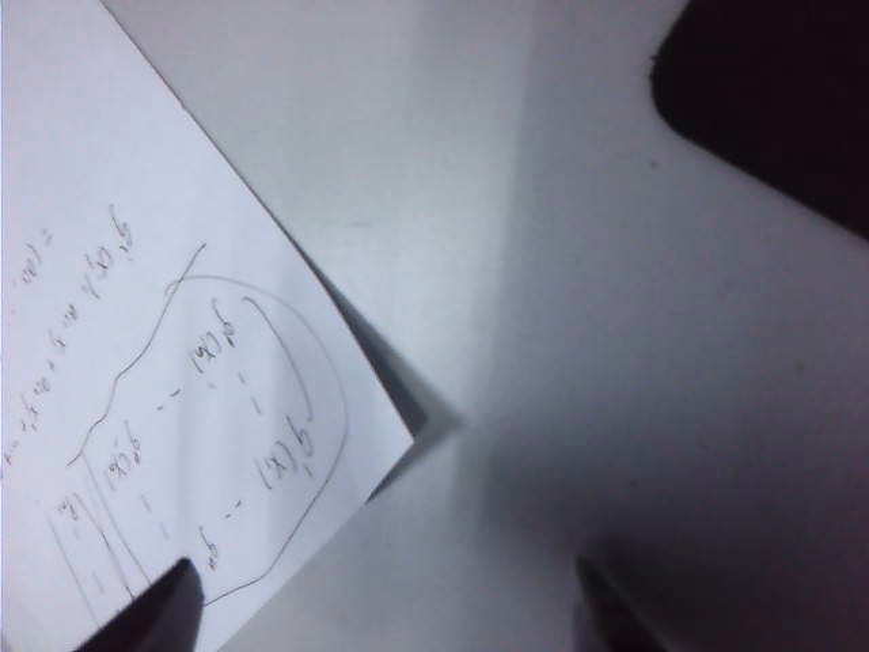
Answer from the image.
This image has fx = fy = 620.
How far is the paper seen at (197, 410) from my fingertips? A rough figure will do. 0.08 metres
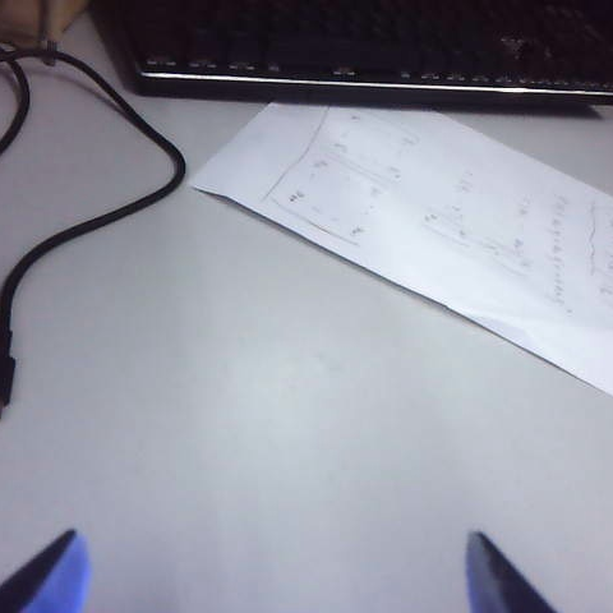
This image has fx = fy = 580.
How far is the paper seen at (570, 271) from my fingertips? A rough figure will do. 0.30 metres
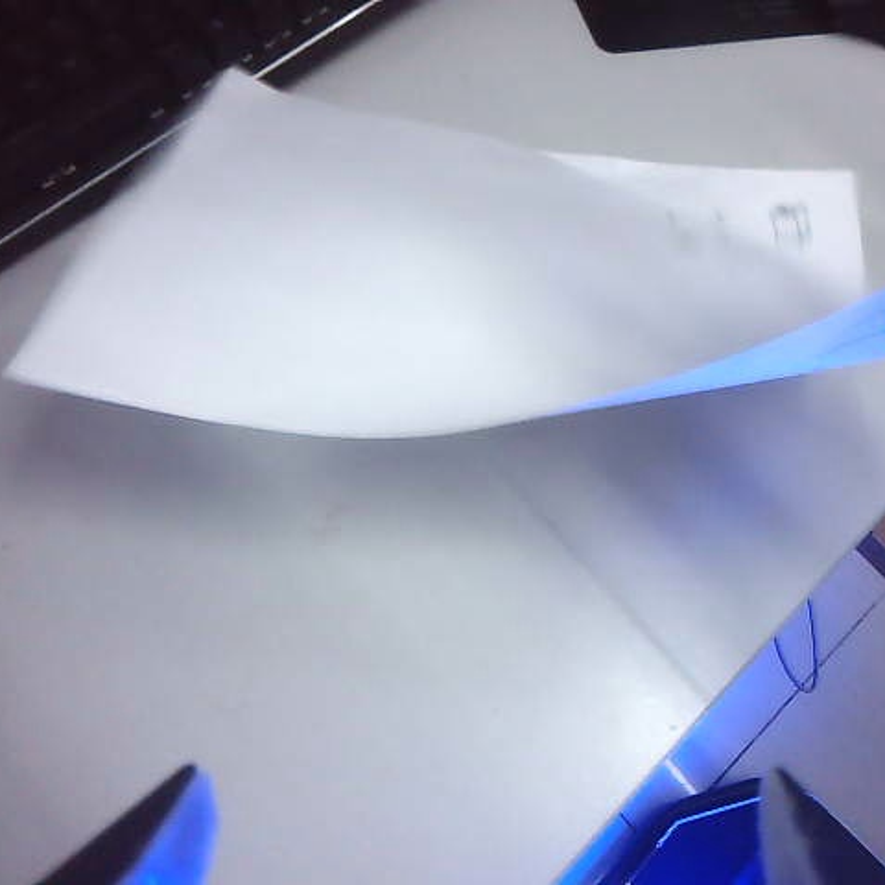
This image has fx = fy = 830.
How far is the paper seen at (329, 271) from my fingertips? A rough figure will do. 0.31 metres
